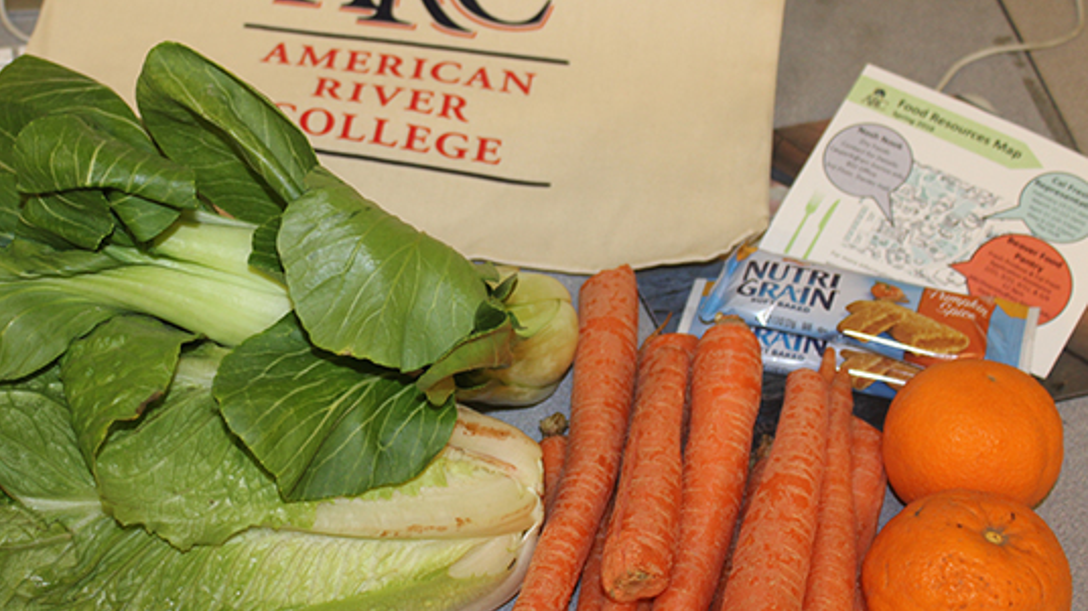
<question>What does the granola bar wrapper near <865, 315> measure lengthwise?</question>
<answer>About 0.146 m.</answer>
